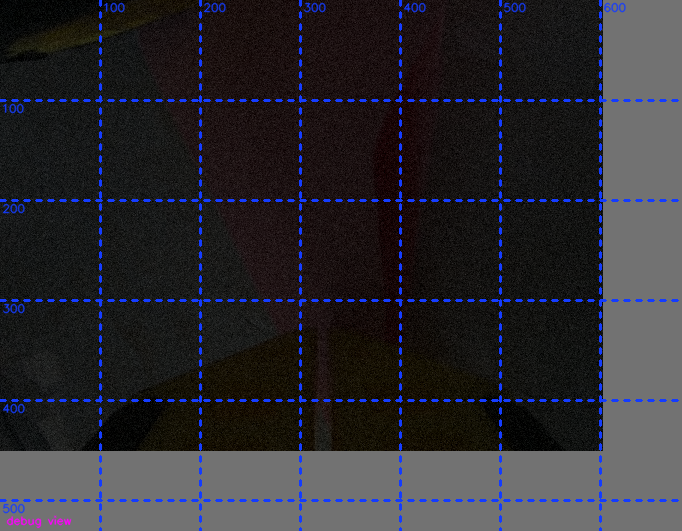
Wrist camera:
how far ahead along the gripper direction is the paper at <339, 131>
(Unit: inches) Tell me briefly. 0.8 inches in the pointing direction.
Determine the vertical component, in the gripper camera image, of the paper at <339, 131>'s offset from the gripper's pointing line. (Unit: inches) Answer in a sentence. I'd say 1.6 inches up.
